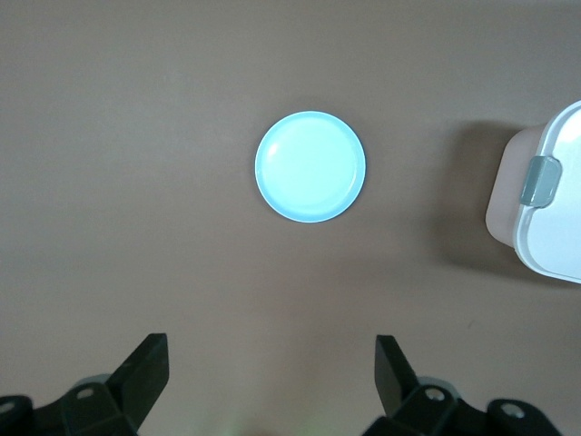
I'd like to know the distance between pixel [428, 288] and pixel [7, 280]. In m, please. 0.788 meters.
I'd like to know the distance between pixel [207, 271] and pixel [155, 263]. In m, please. 0.097 meters.
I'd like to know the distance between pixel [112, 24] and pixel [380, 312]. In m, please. 0.686 meters.
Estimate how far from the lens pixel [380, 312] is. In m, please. 0.650 meters.
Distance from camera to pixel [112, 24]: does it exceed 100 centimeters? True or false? False.
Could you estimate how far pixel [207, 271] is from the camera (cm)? 64.6 centimeters.
